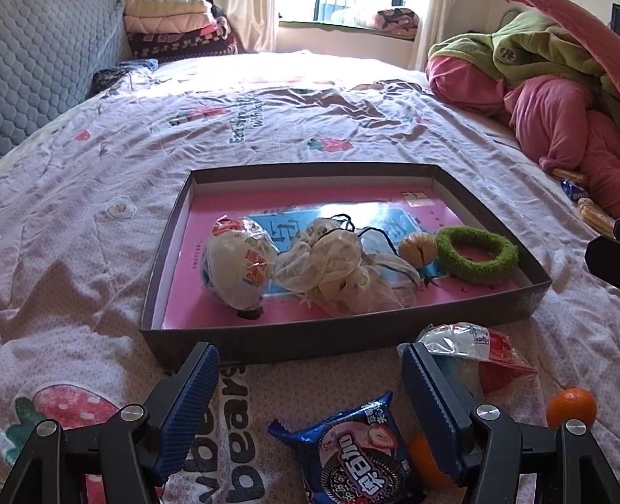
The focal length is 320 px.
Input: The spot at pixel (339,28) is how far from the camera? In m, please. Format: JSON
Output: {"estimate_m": 2.34}
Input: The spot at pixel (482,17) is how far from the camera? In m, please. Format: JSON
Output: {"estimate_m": 2.31}
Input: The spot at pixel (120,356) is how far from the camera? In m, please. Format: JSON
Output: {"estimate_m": 0.18}
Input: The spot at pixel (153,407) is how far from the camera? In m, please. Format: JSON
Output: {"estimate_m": 0.07}
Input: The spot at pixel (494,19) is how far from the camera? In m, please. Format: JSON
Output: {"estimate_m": 2.30}
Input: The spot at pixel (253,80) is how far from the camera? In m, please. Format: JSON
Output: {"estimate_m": 0.80}
